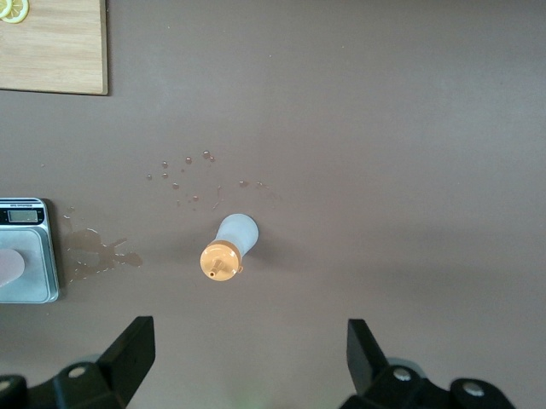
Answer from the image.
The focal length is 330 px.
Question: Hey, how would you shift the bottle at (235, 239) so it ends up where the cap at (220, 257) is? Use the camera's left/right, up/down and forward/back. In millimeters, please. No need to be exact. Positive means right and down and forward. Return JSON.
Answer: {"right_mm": -15, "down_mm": 21, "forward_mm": -43}

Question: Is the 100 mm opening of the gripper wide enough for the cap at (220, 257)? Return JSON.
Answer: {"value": true}

